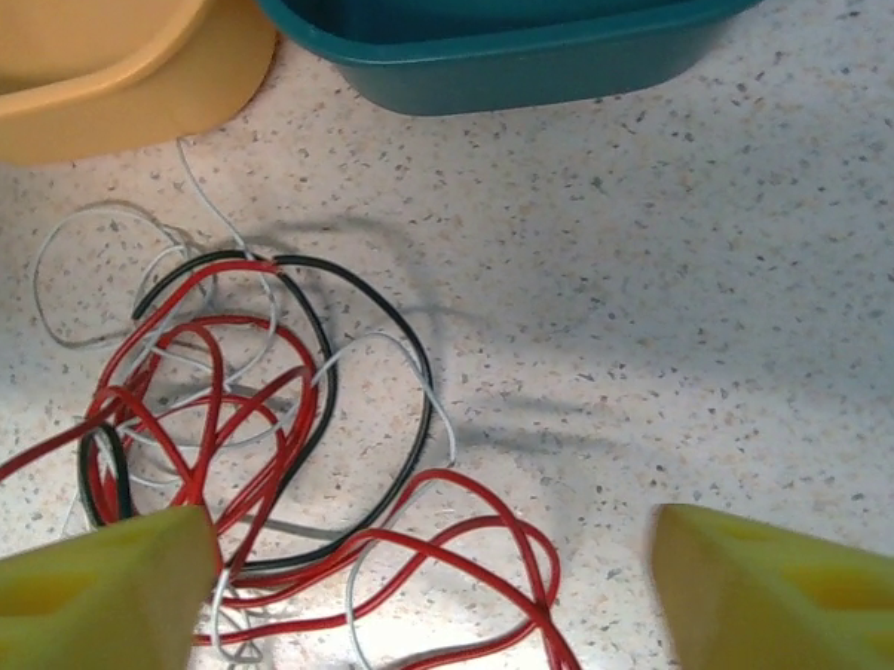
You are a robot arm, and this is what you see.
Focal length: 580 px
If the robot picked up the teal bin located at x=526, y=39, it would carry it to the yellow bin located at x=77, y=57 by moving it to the left in the frame.
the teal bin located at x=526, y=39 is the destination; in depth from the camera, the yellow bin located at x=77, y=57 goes closer
